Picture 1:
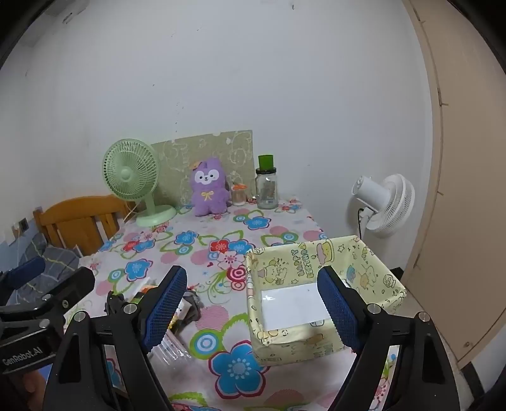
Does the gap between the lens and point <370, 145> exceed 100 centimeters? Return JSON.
{"answer": false}
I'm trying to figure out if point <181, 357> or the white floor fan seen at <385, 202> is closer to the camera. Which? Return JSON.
{"answer": "point <181, 357>"}
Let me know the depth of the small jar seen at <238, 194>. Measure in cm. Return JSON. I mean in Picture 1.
{"answer_cm": 71.9}
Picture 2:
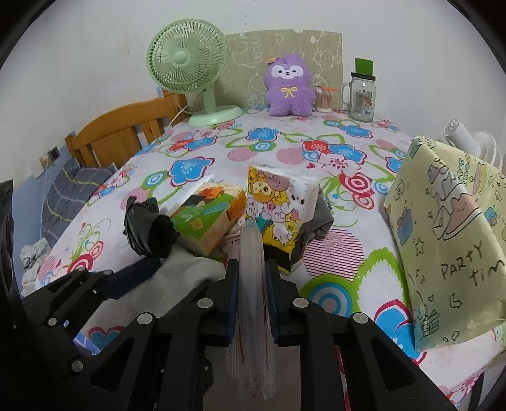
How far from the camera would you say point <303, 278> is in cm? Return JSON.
{"answer_cm": 14.8}
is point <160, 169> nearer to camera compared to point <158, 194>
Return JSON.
{"answer": false}
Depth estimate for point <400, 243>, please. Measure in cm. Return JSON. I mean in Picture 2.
{"answer_cm": 13.9}
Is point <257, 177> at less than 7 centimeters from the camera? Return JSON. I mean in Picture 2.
{"answer": false}
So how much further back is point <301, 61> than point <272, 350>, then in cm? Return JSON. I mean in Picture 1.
{"answer_cm": 41.3}
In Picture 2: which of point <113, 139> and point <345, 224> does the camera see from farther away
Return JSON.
{"answer": "point <113, 139>"}
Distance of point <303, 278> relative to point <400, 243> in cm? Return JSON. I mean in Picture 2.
{"answer_cm": 9.8}
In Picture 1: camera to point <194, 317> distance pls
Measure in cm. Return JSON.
{"answer_cm": 28.0}
